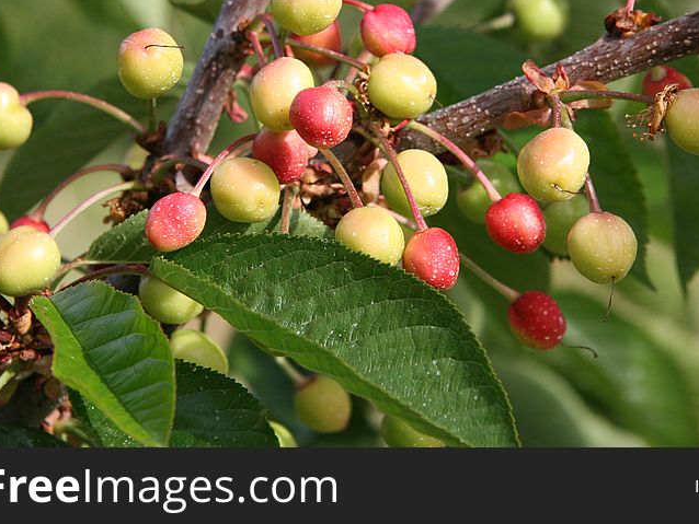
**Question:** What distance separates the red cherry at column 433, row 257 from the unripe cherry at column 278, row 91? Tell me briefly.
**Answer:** Roughly 4.4 cm.

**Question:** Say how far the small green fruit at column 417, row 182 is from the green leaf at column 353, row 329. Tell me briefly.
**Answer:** Straight line: 3.8 cm.

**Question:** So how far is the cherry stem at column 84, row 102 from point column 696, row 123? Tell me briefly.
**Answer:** It comes to 14.3 cm.

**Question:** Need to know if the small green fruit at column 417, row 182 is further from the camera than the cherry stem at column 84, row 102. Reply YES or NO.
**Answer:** NO

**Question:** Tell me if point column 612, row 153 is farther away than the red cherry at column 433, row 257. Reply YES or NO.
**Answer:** YES

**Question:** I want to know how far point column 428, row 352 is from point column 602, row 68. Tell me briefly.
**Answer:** Around 7.1 cm.

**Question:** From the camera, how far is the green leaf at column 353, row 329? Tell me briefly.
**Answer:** It's 29.2 cm away.

